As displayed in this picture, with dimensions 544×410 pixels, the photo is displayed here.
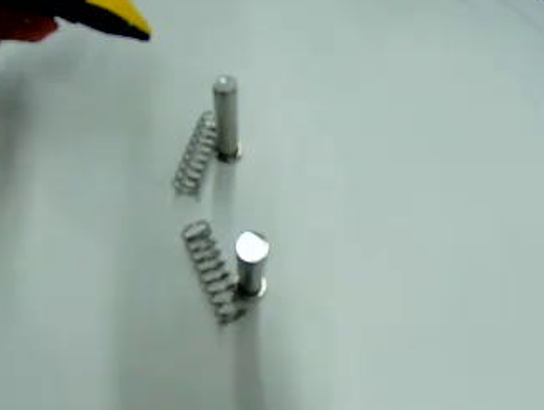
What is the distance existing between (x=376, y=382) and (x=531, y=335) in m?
0.12

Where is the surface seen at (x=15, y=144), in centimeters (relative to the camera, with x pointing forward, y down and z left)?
(20.8, -5.6, 18.6)

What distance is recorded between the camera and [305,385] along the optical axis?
0.15 m

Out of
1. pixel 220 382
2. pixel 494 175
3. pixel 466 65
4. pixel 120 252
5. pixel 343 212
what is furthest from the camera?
pixel 466 65

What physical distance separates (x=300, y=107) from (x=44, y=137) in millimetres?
180

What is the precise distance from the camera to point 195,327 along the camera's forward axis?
6.34 inches

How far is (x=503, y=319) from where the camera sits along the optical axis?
17.6 cm

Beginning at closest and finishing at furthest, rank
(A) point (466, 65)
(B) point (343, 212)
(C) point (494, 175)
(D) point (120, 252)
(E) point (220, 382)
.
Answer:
(E) point (220, 382) < (D) point (120, 252) < (B) point (343, 212) < (C) point (494, 175) < (A) point (466, 65)

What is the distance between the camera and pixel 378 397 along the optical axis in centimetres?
15.1

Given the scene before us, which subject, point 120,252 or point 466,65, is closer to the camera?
point 120,252

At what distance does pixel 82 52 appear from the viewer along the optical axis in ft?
0.84

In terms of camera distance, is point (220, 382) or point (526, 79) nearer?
point (220, 382)

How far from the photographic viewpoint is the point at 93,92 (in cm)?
23.1

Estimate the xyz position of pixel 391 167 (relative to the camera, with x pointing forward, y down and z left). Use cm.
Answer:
(21.5, -2.6, -7.6)

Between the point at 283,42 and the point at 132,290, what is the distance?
218mm

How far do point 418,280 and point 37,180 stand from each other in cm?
24.3

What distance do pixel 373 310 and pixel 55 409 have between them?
178 mm

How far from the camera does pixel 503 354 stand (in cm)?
16.6

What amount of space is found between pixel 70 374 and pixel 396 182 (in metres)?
0.22

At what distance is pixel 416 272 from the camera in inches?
7.24

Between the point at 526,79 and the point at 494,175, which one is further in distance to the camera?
the point at 526,79

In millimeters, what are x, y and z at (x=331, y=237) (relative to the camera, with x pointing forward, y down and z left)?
(189, 17, -33)

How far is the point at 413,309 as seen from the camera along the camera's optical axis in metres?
0.17
